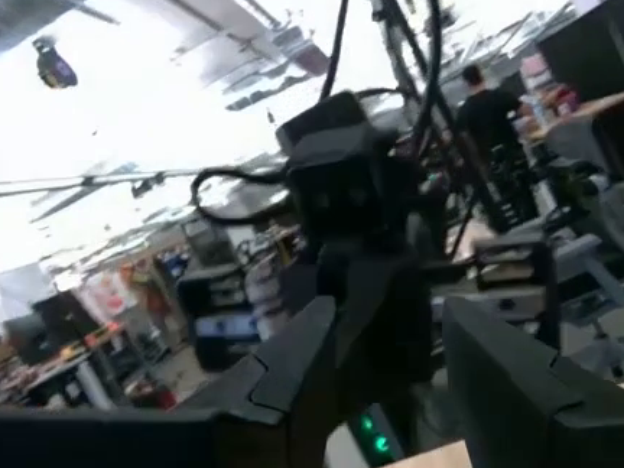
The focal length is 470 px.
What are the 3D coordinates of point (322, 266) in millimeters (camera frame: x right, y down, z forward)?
(6, 15, 222)

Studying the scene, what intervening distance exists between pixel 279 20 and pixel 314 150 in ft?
15.860

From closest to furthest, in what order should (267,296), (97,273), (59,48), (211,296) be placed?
(267,296) → (211,296) → (59,48) → (97,273)

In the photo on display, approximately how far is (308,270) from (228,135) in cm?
549.8

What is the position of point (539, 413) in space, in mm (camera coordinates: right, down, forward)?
(30, 24, 59)

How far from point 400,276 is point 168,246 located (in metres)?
5.363

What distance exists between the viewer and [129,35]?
4172 mm

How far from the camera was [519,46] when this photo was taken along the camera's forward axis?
4626mm

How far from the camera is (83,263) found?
492.9cm

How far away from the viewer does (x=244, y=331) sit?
0.792 ft

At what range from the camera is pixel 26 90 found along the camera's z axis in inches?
161.34

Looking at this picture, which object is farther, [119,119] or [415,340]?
[119,119]

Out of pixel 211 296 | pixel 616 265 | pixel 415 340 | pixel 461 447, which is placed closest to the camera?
pixel 415 340

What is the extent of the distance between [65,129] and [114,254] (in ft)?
4.320

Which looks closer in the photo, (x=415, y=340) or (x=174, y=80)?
(x=415, y=340)

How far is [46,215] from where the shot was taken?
16.043 feet

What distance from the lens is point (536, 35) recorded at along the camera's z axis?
4550 millimetres

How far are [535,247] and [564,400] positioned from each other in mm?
150

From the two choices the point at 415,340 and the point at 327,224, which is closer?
the point at 415,340

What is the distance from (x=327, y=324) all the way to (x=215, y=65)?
5356 mm

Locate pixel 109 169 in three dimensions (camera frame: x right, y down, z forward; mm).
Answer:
(-2143, -683, 5168)

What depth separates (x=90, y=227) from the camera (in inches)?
198.16

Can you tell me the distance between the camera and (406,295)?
193 millimetres
